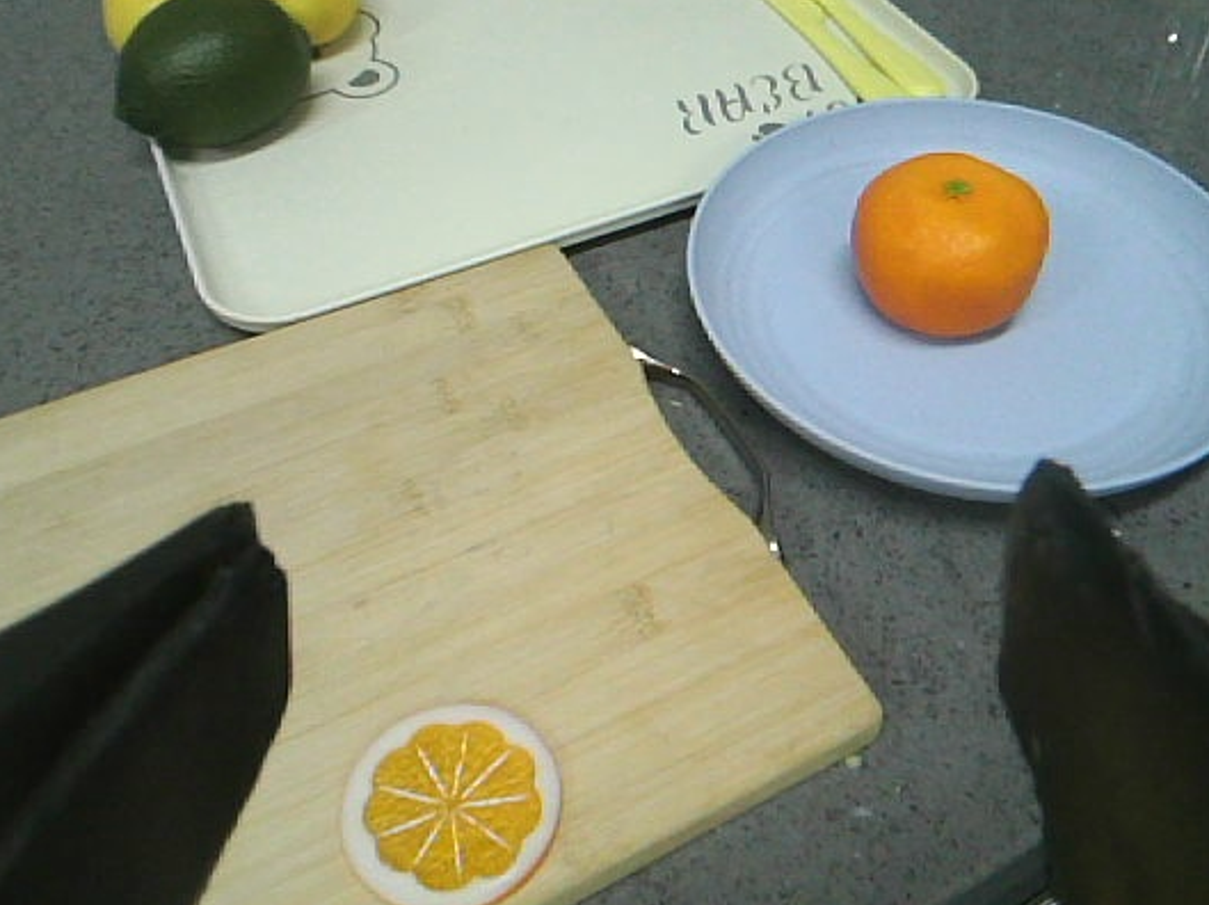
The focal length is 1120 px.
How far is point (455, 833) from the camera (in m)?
0.300
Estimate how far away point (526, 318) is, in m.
0.440
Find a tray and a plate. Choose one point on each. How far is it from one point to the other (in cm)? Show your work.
Tray: at (551, 81), depth ≈ 57.8 cm
Plate: at (1137, 359), depth ≈ 43.8 cm
Difference across the image ≈ 28.1 cm
Depth difference = 57.8 − 43.8 = 14.0 cm
Distance = √(difference across the image² + depth difference²) = √(28.1² + 14.0²) = 31.4 cm
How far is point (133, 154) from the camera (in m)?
0.537
